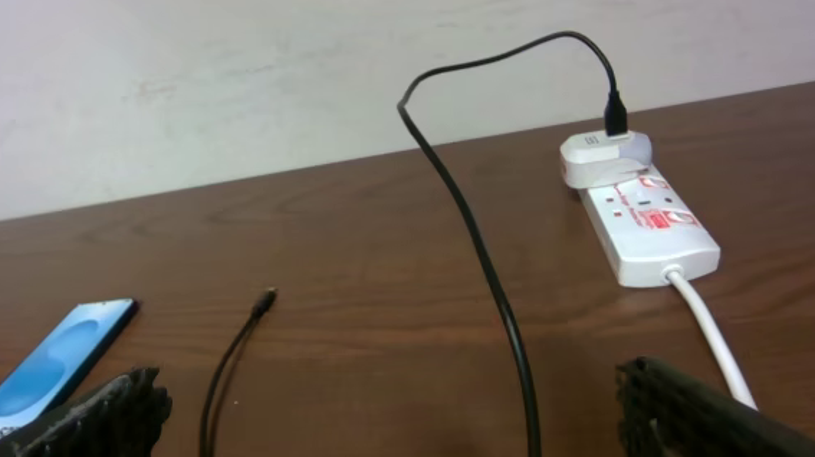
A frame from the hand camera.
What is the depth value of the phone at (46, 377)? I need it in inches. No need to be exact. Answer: Somewhere near 15 inches.
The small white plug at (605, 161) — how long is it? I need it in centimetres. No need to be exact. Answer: That's around 7 centimetres.
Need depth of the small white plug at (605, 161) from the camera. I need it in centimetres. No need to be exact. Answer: It's roughly 38 centimetres from the lens.
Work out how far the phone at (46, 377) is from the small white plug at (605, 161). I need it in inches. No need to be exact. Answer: Around 19 inches.
